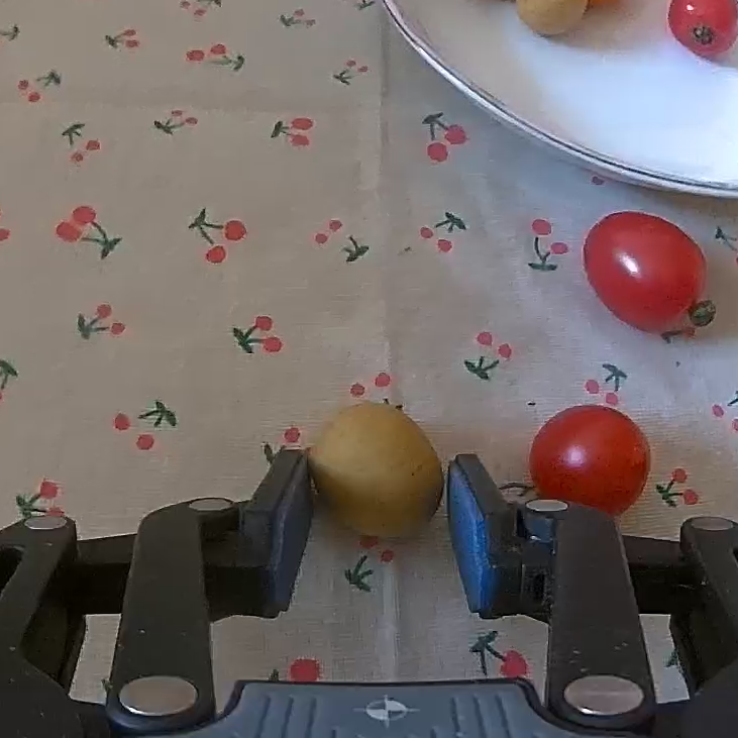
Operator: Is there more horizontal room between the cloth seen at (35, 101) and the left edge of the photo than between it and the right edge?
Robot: No
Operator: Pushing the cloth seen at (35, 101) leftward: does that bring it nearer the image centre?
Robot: No
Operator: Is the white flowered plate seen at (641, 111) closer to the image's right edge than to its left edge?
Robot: Yes
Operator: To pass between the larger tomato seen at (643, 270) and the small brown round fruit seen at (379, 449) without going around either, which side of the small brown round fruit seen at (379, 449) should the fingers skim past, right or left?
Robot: Right
